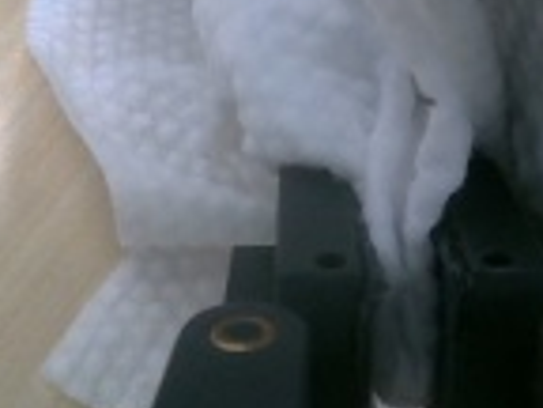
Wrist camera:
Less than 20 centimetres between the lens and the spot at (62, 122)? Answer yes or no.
yes
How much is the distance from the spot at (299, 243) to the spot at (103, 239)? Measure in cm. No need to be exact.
4 centimetres
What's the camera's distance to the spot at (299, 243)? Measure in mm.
81 millimetres
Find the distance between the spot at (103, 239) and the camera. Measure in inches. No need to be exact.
4 inches
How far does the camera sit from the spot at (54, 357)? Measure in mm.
108 millimetres
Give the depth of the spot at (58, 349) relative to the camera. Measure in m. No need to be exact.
0.11 metres
